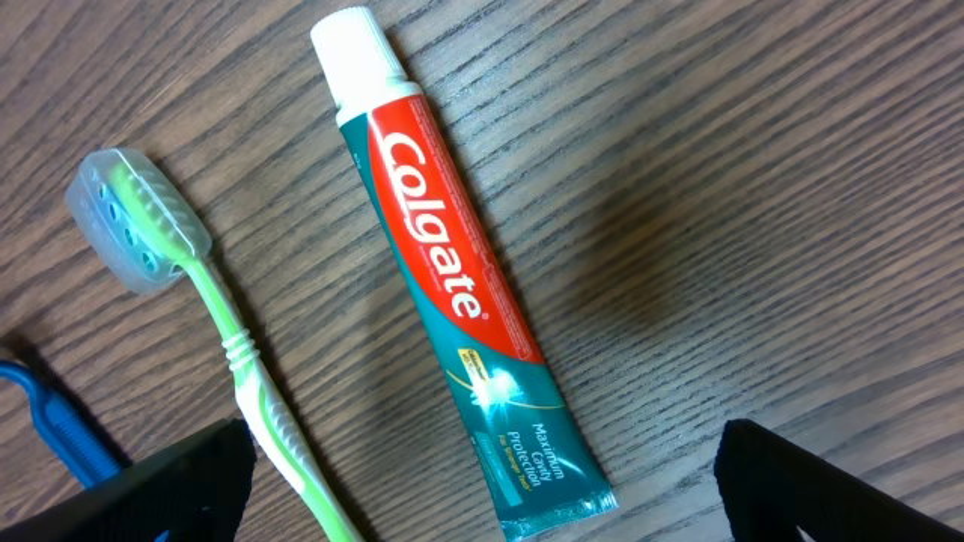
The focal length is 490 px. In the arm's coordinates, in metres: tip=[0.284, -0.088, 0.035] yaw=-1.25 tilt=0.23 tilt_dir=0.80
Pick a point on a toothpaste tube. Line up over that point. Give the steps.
Toothpaste tube: at (550, 490)
Spot straight below the gripper: (490, 380)
Offset right in the picture ≈ 0.016 m
Offset up in the picture ≈ -0.034 m
Picture right, in the arm's axes = (cos(yaw), sin(yaw)) = (cos(-1.25), sin(-1.25)) = (0.315, -0.949)
Picture up, in the arm's axes = (-sin(yaw), cos(yaw)) = (0.949, 0.315)
Move = offset right · picture right + offset up · picture up = 0.016 · (0.315, -0.949) + (-0.034) · (0.949, 0.315) = (-0.027, -0.026) m
Target = tip + move = (0.284, -0.088) + (-0.027, -0.026) = (0.257, -0.114) m
Distance to move = √((-0.027)² + (-0.026)²) = 0.037 m
Lined up to begin with (within 0.02 m)? 0.037 ≥ 0.02, so no
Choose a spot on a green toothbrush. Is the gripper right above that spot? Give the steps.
Green toothbrush: at (142, 226)
Spot straight below the gripper: (490, 380)
Offset right in the picture ≈ -0.093 m
Offset up in the picture ≈ 0.037 m
Picture right, in the arm's axes = (cos(yaw), sin(yaw)) = (cos(-1.25), sin(-1.25)) = (0.315, -0.949)
Picture up, in the arm's axes = (-sin(yaw), cos(yaw)) = (0.949, 0.315)
Move = offset right · picture right + offset up · picture up = -0.093 · (0.315, -0.949) + 0.037 · (0.949, 0.315) = (0.006, 0.100) m
Target = tip + move = (0.284, -0.088) + (0.006, 0.100) = (0.290, 0.012) m
Distance to move = √(0.006² + 0.100²) = 0.100 m
Lined up (within 0.02 m)? 0.100 ≥ 0.02, so no
